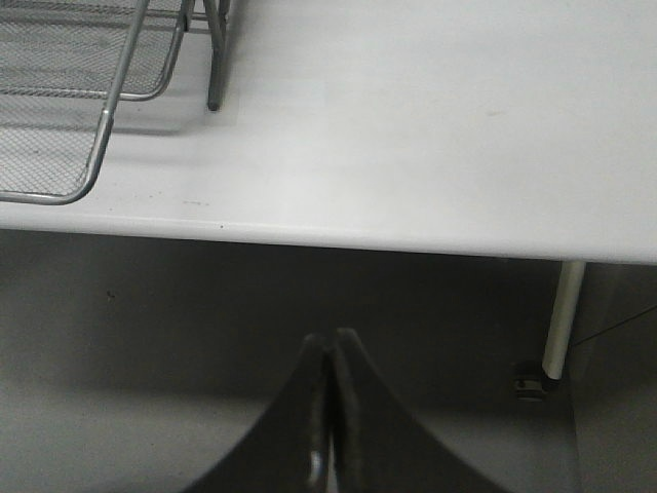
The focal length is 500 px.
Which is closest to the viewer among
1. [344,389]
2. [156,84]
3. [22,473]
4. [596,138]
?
[344,389]

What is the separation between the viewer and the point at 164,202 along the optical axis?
0.408m

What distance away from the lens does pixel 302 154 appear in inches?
16.73

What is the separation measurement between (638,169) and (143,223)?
0.402 meters

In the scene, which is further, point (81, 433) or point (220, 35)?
point (81, 433)

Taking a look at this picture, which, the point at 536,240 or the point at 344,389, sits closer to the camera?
the point at 344,389

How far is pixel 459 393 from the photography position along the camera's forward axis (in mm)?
1041

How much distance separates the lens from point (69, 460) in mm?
1009

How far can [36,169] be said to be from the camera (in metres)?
0.421

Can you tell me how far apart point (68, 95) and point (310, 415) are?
15.85 inches

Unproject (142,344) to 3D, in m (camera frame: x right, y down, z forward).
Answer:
(-0.394, 0.236, 1.094)

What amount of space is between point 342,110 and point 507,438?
0.833 m

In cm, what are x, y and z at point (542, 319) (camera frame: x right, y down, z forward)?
(46.7, 18.3, 109.4)

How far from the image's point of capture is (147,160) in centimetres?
42.3

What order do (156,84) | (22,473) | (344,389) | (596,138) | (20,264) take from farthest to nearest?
(20,264), (22,473), (596,138), (156,84), (344,389)

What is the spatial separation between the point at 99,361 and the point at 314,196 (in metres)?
0.877

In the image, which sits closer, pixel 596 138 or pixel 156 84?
pixel 156 84

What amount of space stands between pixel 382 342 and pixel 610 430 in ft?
1.430

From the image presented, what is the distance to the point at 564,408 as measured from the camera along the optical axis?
102.0cm

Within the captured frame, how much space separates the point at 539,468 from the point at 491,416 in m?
0.123

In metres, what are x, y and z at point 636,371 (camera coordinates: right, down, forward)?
(0.440, 0.193, 0.720)

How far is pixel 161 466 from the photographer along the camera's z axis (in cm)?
100.2

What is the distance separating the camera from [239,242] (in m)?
0.406
